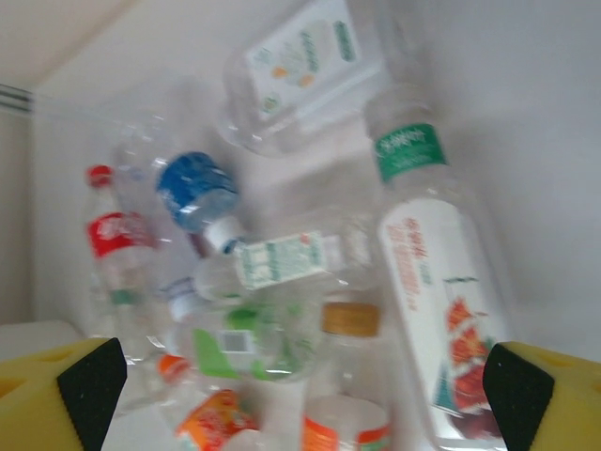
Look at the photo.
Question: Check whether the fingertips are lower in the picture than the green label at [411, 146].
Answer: Yes.

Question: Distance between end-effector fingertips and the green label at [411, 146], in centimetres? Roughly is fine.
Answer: 16 cm.

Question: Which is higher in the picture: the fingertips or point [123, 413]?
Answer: The fingertips.

